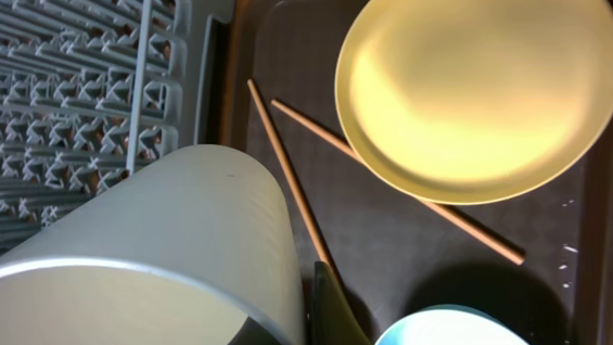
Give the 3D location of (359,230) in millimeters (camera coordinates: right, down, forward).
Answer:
(45, 49, 300)

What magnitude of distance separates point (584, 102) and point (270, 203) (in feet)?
0.777

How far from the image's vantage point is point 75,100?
0.424 m

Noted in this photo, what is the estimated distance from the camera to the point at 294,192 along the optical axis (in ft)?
1.059

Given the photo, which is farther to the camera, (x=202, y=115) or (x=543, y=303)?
(x=202, y=115)

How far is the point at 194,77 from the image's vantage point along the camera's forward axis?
0.327 meters

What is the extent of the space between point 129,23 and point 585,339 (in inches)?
20.05

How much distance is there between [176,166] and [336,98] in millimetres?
205

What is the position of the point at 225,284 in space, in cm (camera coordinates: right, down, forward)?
(-1.5, 2.0, 6.4)

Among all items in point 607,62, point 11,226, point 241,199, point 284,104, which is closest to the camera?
point 241,199

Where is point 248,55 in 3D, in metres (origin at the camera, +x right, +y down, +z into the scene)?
(-0.058, -0.117, 0.348)

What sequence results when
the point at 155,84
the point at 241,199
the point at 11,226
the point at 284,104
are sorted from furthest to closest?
the point at 11,226, the point at 284,104, the point at 155,84, the point at 241,199

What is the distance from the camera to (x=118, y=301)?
109 millimetres

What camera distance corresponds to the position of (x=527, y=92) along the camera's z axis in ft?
0.819

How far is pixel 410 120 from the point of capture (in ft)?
0.927

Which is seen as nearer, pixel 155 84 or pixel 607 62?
pixel 607 62

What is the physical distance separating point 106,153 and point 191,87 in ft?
0.538

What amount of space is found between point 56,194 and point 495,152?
1.606 feet

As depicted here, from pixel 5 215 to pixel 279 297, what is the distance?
596 mm

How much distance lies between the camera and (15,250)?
0.065 metres

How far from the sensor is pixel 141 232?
0.068 m

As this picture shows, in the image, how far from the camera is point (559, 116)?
0.241 meters

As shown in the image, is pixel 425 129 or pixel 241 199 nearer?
pixel 241 199
